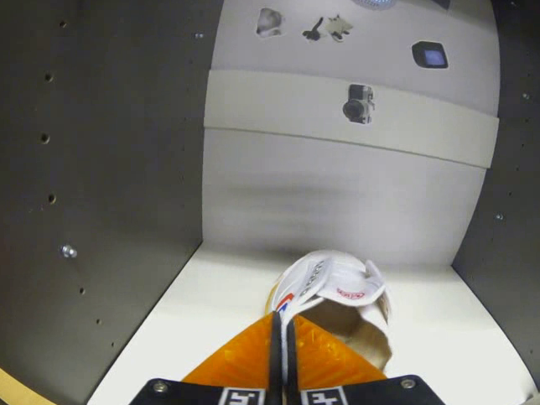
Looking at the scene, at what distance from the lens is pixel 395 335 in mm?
199

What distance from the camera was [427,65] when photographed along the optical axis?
0.23 metres

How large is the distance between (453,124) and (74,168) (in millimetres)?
347

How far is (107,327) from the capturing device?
0.488 feet

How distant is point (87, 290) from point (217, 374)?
0.345 feet

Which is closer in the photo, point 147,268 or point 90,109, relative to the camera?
point 90,109

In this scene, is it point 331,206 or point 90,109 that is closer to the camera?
point 90,109

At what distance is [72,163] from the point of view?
11.5cm

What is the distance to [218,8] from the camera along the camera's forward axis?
0.23m

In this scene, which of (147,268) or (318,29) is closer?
(147,268)

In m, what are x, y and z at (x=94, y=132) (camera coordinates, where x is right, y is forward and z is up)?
(-0.100, 0.128, 0.045)

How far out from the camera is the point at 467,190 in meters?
0.27

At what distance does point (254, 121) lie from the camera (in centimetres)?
28.4

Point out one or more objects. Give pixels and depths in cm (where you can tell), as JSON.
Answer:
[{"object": "pale crossbar", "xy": [278, 107], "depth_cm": 27.6}, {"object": "white shoe", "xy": [333, 288]}, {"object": "open shoe cabinet", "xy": [329, 199], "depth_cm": 30.4}]

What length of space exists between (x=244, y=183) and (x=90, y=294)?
214 mm

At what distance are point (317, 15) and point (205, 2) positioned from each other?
0.12 metres

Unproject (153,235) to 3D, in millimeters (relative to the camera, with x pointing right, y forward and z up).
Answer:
(-99, 219, -32)

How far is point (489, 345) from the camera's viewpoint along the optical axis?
16.2 cm
